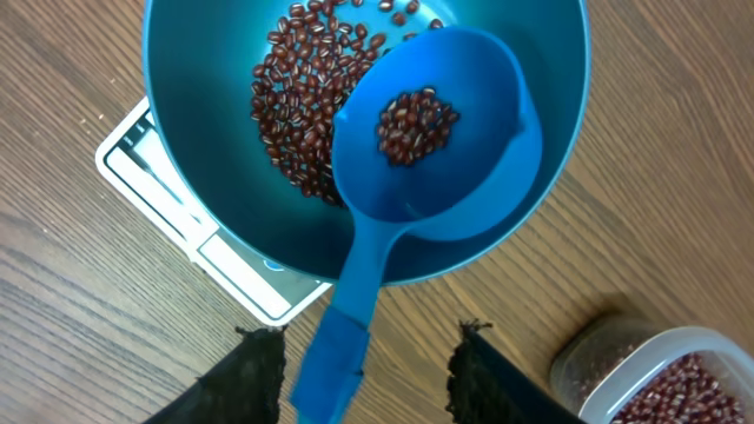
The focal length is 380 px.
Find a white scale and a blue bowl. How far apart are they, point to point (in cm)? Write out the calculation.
White scale: at (276, 292), depth ≈ 24.1 cm
Blue bowl: at (205, 35), depth ≈ 16.4 cm
Offset across the image ≈ 12.8 cm
Depth offset = 24.1 - 16.4 = 7.7 cm
Total distance = √(offset across the image² + depth offset²) = √(12.8² + 7.7²) = 14.9 cm
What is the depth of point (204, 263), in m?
0.236
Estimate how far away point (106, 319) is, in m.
0.249
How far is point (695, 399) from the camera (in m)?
0.262
